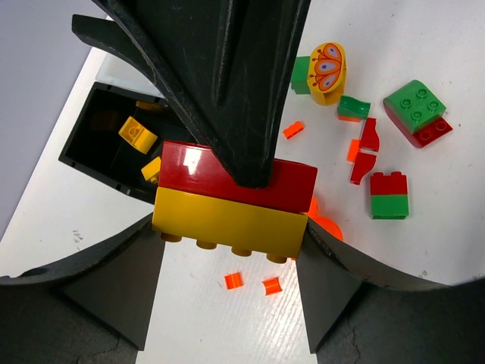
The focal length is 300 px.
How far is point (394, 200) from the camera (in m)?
0.27
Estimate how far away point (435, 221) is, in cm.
28.4
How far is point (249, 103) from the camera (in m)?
0.10
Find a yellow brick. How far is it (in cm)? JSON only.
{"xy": [238, 225], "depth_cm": 12.0}
